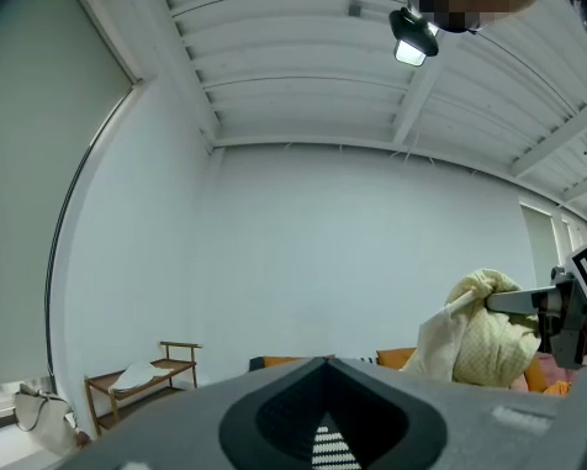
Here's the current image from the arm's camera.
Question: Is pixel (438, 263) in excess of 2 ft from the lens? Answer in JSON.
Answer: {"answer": true}

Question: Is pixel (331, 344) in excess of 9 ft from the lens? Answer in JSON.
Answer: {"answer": false}

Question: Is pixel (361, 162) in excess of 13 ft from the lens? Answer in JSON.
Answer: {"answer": false}

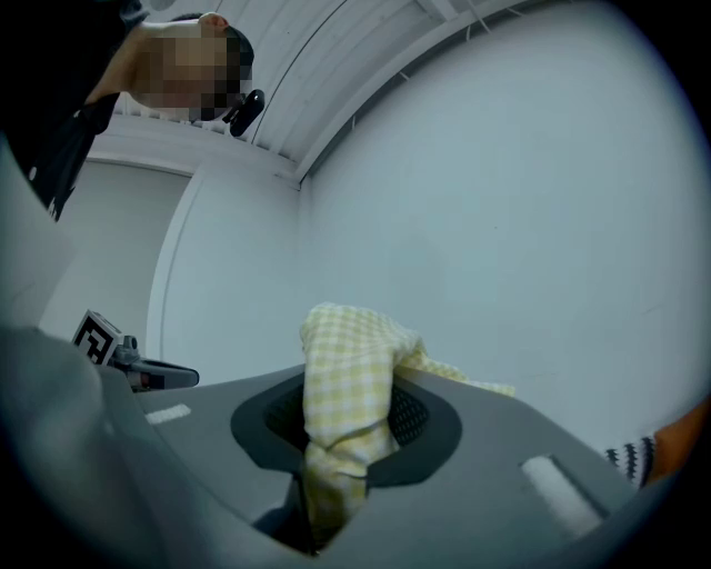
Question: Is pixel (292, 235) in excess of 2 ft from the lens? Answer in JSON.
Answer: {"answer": true}

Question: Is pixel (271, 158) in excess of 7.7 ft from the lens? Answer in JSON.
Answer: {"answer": false}

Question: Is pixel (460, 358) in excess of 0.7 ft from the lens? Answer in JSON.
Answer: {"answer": true}

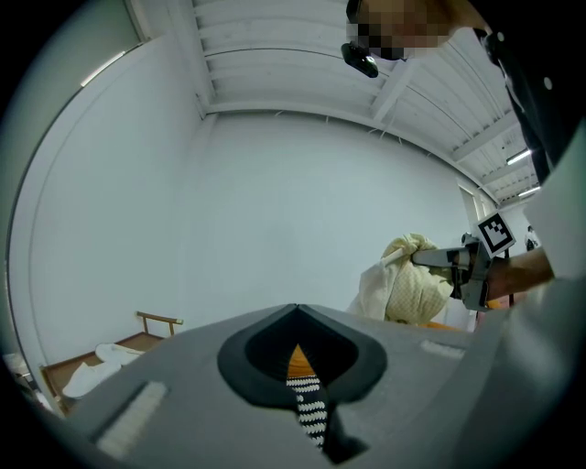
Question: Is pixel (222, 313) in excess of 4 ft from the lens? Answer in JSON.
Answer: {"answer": false}

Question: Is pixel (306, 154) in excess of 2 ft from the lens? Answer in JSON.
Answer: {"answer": true}

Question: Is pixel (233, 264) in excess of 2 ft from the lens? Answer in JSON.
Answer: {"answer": true}

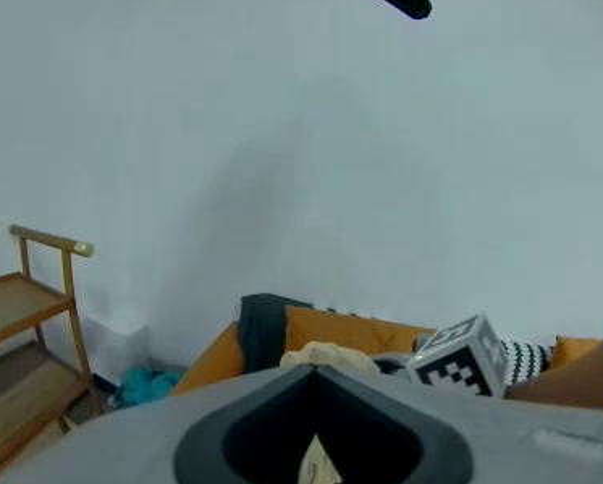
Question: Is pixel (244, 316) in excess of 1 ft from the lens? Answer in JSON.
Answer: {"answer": true}

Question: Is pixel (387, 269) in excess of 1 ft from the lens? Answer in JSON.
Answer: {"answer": true}

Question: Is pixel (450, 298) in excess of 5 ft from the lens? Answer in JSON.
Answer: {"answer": false}

